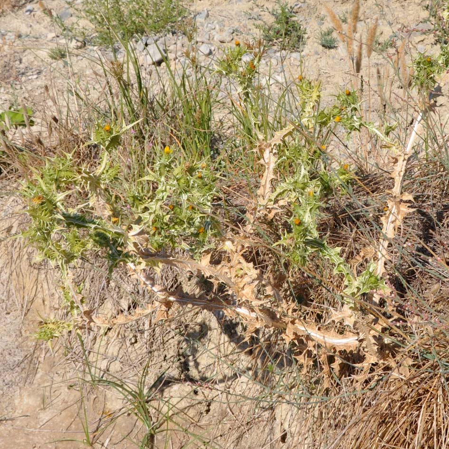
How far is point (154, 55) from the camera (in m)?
3.81
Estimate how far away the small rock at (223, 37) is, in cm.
406.2
